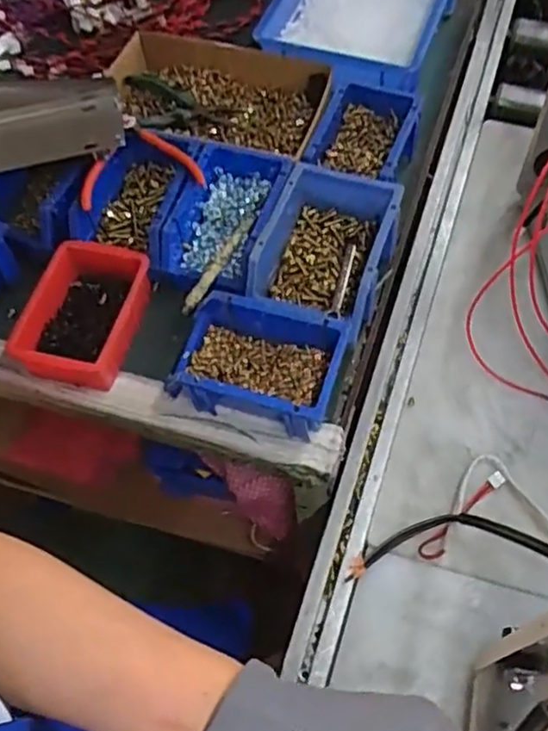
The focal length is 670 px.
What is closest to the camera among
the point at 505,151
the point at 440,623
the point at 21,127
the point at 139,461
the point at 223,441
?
the point at 440,623

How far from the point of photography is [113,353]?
657 millimetres

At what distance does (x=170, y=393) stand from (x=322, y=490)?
0.177m

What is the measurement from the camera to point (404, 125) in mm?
747

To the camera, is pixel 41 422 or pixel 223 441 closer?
pixel 223 441

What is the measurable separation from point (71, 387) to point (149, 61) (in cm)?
44.5

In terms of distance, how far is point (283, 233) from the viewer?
2.423 ft

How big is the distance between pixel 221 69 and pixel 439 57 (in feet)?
1.018

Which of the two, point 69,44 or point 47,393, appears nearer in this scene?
point 47,393

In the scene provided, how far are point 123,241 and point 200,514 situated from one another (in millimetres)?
440

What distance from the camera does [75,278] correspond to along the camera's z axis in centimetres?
71.7

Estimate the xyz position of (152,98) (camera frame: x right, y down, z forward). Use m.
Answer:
(-0.142, -0.316, 0.838)

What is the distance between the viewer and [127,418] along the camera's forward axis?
0.668m

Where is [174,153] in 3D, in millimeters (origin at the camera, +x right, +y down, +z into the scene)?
(-104, -224, 742)

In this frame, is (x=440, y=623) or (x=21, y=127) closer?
(x=440, y=623)

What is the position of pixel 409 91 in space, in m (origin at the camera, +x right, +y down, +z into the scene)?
(0.160, -0.318, 0.795)

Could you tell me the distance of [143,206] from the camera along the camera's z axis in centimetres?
75.9

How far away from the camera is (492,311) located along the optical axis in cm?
68.8

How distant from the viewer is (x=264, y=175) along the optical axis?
752mm

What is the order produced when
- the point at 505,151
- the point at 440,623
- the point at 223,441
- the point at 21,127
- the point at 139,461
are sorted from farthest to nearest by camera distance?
1. the point at 139,461
2. the point at 505,151
3. the point at 21,127
4. the point at 223,441
5. the point at 440,623

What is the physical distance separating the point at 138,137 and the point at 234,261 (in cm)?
17.3

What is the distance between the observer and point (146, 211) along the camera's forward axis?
75.2 centimetres

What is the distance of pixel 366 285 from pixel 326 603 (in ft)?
0.989
